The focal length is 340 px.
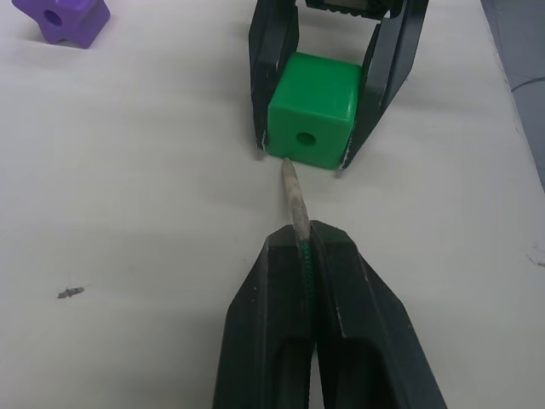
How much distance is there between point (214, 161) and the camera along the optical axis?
0.14 m

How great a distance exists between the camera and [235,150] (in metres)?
0.14

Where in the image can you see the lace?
(294,195)

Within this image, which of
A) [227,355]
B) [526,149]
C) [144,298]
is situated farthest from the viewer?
[526,149]

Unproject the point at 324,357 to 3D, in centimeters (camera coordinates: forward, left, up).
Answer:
(6.6, -1.0, -3.1)

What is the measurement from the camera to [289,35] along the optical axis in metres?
0.13

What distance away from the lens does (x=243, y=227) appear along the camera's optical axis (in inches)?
4.72

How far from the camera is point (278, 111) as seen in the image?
4.59 inches

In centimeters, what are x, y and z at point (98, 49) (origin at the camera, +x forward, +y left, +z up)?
(17.3, 9.0, 7.9)

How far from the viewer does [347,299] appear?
0.06 meters

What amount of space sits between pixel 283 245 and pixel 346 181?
0.07 m

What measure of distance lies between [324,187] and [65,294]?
0.321ft

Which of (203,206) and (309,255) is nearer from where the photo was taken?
(309,255)

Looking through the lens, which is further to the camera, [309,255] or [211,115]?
[211,115]

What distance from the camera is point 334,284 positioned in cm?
6.5

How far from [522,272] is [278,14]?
12.9cm

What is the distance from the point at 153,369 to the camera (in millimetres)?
96

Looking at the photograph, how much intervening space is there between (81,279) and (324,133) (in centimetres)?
9.6
